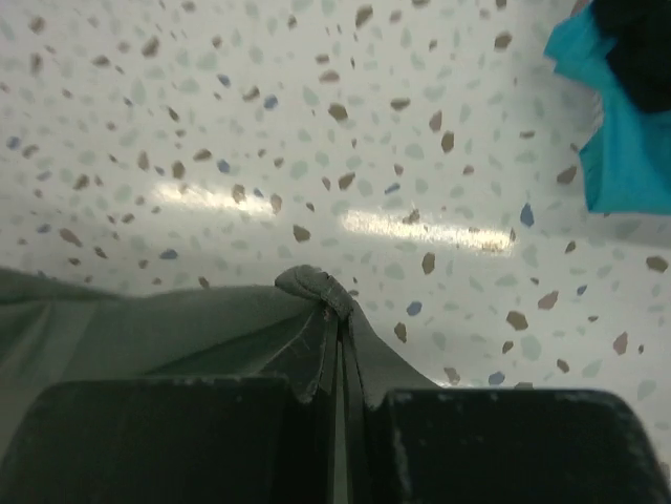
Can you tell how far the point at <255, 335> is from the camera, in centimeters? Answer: About 27 cm.
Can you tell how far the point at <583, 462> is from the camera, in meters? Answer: About 0.03 m.
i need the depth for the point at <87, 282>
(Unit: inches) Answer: About 17 in.
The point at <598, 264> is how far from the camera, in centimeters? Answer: About 38 cm.
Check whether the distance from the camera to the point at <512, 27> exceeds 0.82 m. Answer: No.
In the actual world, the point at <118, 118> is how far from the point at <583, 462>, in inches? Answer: About 20 in.
